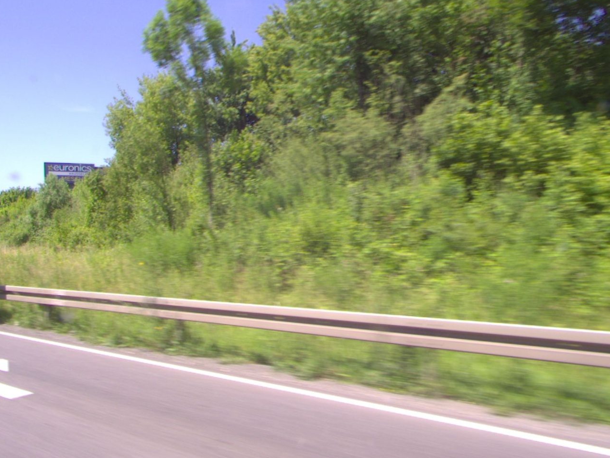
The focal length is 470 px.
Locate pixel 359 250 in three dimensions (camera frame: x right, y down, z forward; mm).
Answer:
(1423, 543, 12227)

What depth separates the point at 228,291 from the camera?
37.3ft

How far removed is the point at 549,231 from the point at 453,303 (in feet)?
12.7

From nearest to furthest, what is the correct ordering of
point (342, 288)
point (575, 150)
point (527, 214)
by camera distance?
1. point (342, 288)
2. point (527, 214)
3. point (575, 150)

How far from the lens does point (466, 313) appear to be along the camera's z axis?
7766mm

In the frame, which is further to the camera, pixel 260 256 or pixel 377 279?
pixel 260 256

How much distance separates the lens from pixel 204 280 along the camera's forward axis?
12164 mm

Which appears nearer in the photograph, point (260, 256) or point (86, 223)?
point (260, 256)

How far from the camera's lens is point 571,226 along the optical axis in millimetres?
9901

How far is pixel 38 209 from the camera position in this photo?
141 ft

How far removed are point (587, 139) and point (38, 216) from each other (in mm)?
43800

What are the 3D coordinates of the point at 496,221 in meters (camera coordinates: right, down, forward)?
(4.78, -0.16, 11.75)

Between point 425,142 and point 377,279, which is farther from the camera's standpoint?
point 425,142

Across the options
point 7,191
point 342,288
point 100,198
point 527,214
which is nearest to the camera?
point 342,288

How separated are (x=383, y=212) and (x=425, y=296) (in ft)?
16.4

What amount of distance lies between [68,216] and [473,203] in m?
35.2

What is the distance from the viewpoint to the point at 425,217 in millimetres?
12102

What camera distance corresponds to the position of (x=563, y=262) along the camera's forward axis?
8.48 meters

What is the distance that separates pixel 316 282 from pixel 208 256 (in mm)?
4287

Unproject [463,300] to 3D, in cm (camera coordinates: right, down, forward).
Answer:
(268, 117, 793)

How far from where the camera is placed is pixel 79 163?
73597 millimetres

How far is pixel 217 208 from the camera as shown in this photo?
53.5 feet

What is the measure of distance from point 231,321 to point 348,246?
5209 millimetres
